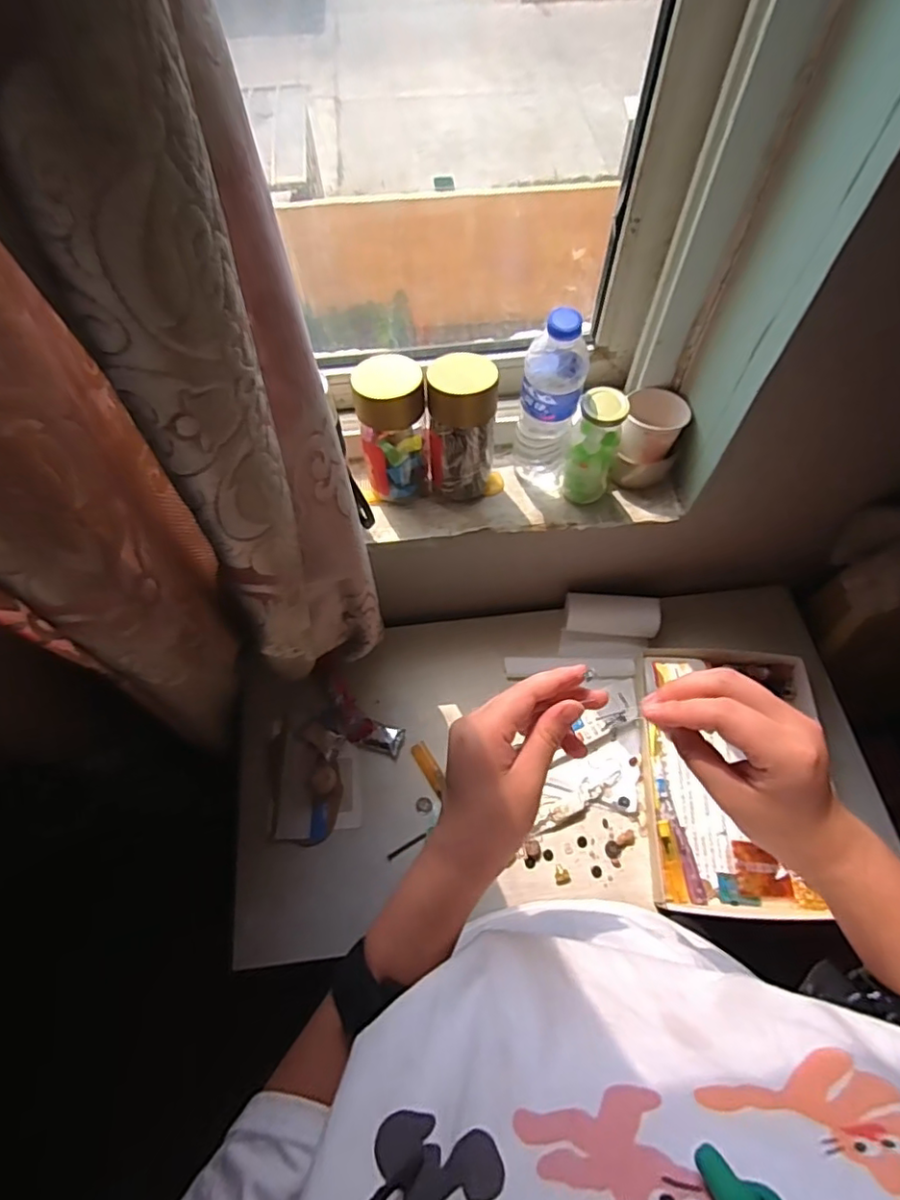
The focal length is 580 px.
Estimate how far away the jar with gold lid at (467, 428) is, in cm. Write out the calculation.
Opposite edges: (462, 352), (462, 503)
Physical size ≈ 16.6 cm
Size in the image = 503 − 352 = 151 px
Depth = focal length × physical size ÷ size in the image = 580 × 16.6 ÷ 151 = 63.8 cm
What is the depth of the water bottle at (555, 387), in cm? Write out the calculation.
Opposite edges: (570, 307), (527, 482)
Physical size ≈ 19.3 cm
Size in the image = √((570 − 527)² + (482 − 307)²) = 180 px
Depth = focal length × physical size ÷ size in the image = 580 × 19.3 ÷ 180 = 62.2 cm
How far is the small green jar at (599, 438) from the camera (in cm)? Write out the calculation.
Opposite edges: (609, 387), (578, 506)
Physical size ≈ 13.6 cm
Size in the image = √((609 − 578)² + (506 − 387)²) = 123 px
Depth = focal length × physical size ÷ size in the image = 580 × 13.6 ÷ 123 = 64.1 cm
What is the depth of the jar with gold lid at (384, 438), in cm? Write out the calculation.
Opposite edges: (382, 353), (406, 503)
Physical size ≈ 16.8 cm
Size in the image = √((406 − 382)² + (503 − 353)²) = 152 px
Depth = focal length × physical size ÷ size in the image = 580 × 16.8 ÷ 152 = 64.1 cm
